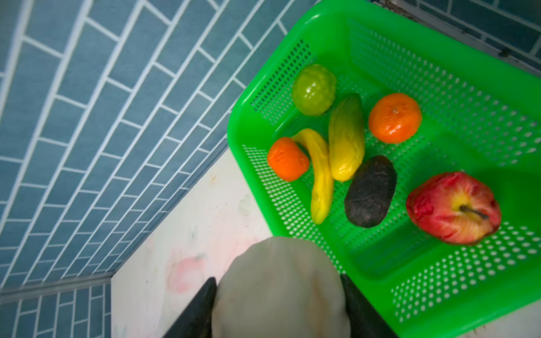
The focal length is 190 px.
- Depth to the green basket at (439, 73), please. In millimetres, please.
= 202
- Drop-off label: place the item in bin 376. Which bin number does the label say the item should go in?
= Bin 376
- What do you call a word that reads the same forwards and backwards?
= A palindrome
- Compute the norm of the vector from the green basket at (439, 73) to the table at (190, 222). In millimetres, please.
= 566
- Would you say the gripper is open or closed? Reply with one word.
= Open
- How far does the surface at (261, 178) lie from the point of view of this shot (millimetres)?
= 301
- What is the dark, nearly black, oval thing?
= It looks like an avocado.
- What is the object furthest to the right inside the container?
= A red fruit
